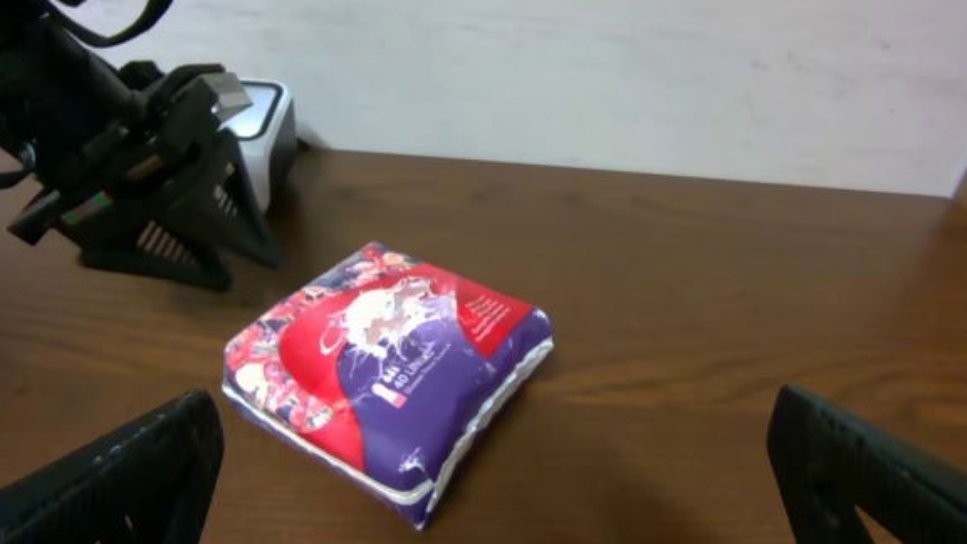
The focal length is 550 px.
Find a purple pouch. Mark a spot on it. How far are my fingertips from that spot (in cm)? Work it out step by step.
Where the fingertips would meet: pixel (485, 441), depth ≈ 9.5 cm
Purple pouch: pixel (378, 366), depth ≈ 25.0 cm
Ahead = object depth − fingertip depth = 25.0 − 9.5 = 15.5 cm
Right of the fingertips ≈ -5.0 cm
Down from the fingertips ≈ 2.3 cm
Straight-line distance = √(ahead² + right² + down²) = √(15.5² + (-5.0)² + 2.3²) = 16.4 cm
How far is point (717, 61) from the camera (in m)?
0.555
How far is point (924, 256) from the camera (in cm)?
49.3
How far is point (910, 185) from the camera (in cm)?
62.3
